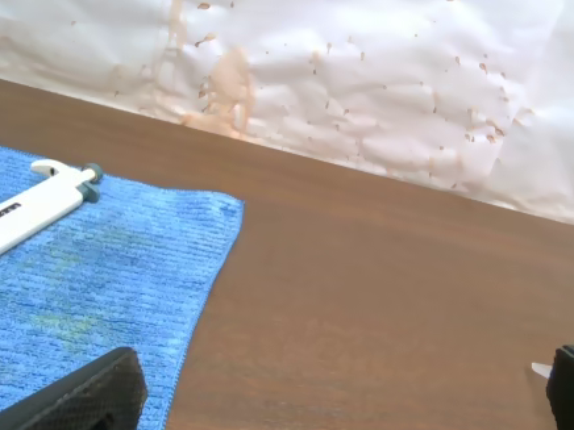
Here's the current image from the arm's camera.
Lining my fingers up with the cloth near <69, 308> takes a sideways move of 7.5 in to the left.
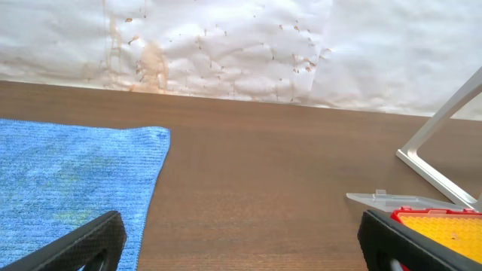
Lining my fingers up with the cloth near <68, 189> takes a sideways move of 8.7 in to the left.
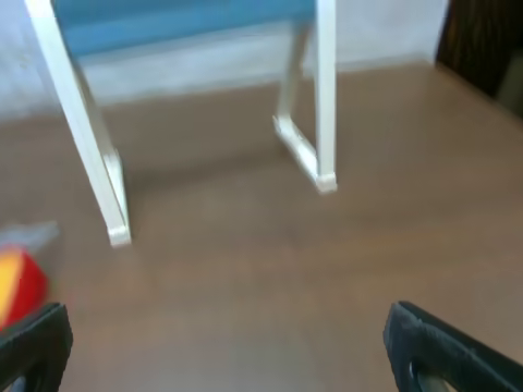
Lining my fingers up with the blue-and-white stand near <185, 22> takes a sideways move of 1.8 in to the left.
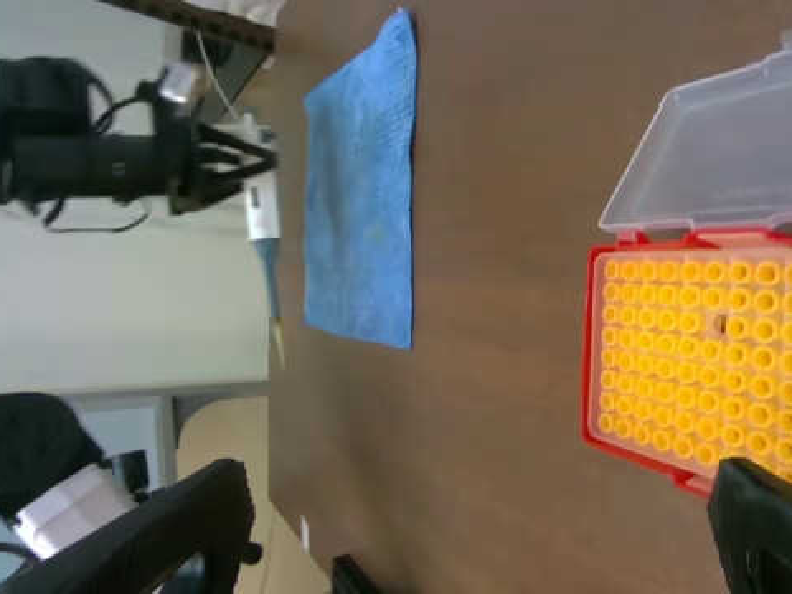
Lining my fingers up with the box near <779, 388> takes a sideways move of 3.6 in to the right.
